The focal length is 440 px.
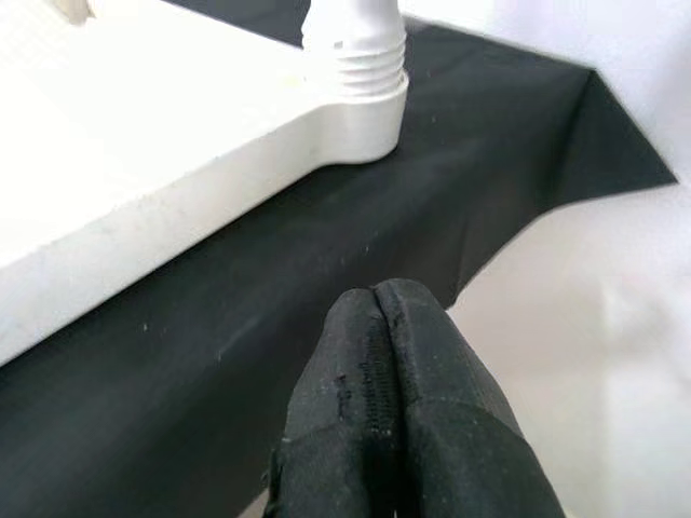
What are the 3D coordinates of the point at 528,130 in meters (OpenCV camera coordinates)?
(0.122, -0.087, 0.297)

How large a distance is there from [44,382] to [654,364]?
1.677 ft

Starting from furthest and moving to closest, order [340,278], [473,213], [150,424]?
[473,213] → [340,278] → [150,424]

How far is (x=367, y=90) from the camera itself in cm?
19.4

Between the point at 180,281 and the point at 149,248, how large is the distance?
0.70 inches

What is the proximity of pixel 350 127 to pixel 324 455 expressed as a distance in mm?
171

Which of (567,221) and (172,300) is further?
(567,221)

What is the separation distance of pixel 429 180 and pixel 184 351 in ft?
0.484

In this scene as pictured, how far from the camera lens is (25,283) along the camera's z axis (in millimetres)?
142

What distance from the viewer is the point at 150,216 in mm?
163

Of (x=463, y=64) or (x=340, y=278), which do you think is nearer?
(x=340, y=278)

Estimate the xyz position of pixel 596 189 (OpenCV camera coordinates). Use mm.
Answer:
(215, -60, 377)

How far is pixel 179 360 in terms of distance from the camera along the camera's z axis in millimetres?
158

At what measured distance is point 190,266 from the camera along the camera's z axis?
18.5 centimetres

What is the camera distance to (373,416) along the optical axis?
0.060 meters

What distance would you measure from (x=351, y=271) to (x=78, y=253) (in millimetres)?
108

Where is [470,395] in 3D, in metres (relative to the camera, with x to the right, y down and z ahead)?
(0.017, 0.019, 0.062)

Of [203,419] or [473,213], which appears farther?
[473,213]

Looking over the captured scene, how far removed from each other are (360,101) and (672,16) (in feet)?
0.815

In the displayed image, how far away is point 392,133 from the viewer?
22.1 centimetres

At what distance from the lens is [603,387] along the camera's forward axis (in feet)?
1.646

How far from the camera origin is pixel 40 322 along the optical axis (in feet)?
0.510

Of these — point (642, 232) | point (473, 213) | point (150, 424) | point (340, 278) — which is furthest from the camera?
point (642, 232)
